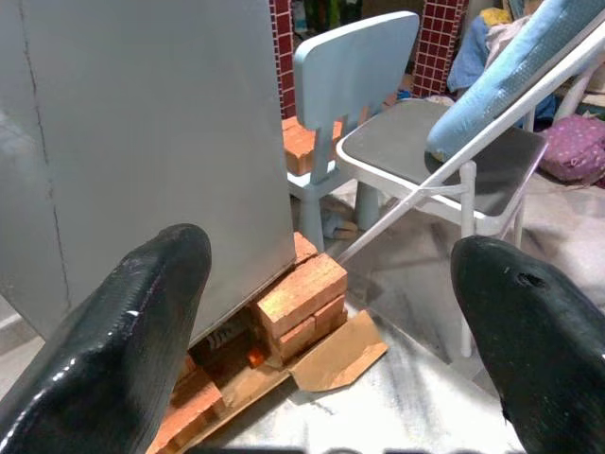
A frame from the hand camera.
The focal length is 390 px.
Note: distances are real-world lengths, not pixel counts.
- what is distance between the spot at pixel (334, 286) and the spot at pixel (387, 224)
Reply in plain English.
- Estimated: 173 millimeters.
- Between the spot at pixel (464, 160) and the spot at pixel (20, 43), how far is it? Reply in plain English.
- I'd say 573 millimeters.
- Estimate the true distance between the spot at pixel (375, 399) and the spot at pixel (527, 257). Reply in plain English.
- Somewhere around 819 millimeters.
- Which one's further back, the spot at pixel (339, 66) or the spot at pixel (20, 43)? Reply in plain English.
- My answer is the spot at pixel (339, 66).
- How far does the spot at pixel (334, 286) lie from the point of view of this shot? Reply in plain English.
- 823 millimeters.
